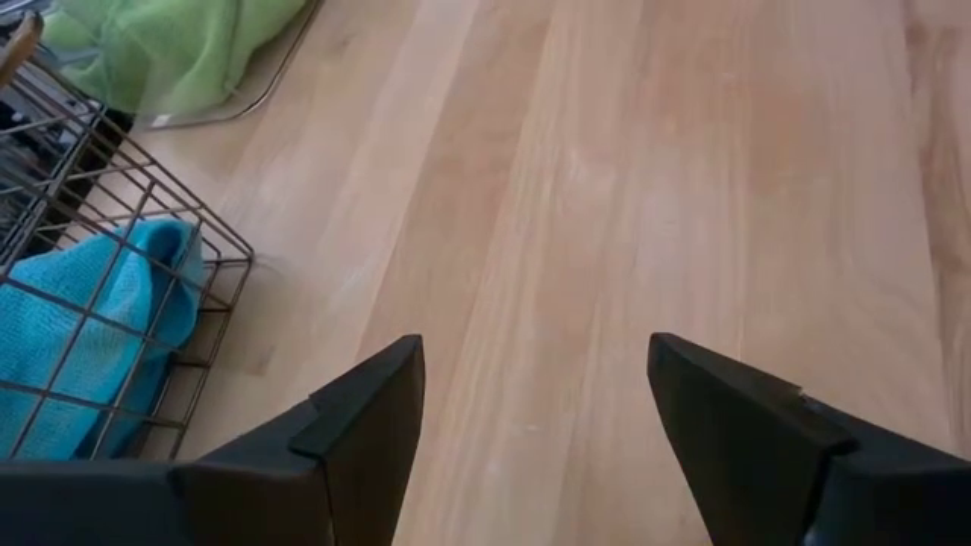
> To keep a napkin apart from the green towel at pixel [173, 46], which side of the photo, right or left, should it be placed on? Answer in JSON.
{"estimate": "right"}
> Suppose you trimmed away the left half of the picture. Would most of the blue towel at pixel [65, 272] remain? Answer in JSON.
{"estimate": "no"}
